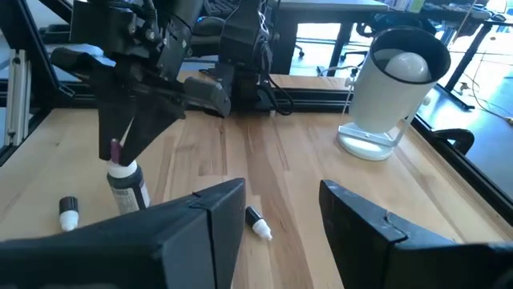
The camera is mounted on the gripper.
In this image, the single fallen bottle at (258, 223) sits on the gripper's left.
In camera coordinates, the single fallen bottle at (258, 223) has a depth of thirty-two centimetres.
